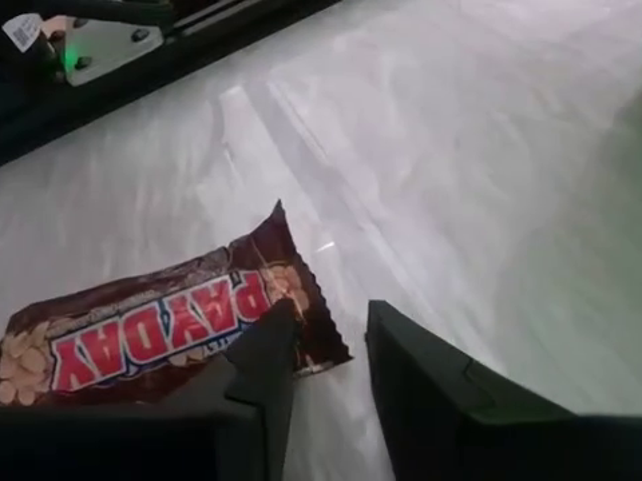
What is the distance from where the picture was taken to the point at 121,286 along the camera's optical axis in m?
0.130

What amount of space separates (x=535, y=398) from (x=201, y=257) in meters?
0.097

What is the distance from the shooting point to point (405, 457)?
8.1 centimetres

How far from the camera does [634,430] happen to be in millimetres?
37

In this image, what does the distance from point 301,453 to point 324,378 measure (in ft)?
0.059

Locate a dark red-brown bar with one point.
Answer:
(151,333)

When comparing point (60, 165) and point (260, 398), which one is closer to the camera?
point (260, 398)

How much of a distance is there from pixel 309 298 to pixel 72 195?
105mm

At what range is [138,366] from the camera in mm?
115

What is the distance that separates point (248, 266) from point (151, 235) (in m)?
0.039

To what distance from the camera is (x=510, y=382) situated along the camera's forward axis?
0.222ft

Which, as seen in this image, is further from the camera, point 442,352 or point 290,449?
point 290,449

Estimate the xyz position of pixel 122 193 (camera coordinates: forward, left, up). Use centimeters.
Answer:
(15.6, 7.3, 1.8)

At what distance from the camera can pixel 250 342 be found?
0.078m

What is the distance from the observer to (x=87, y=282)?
5.30 inches

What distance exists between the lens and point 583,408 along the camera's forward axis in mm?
96

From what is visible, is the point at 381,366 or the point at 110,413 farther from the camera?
the point at 381,366

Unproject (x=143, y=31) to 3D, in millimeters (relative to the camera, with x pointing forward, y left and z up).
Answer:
(181, 76, 90)
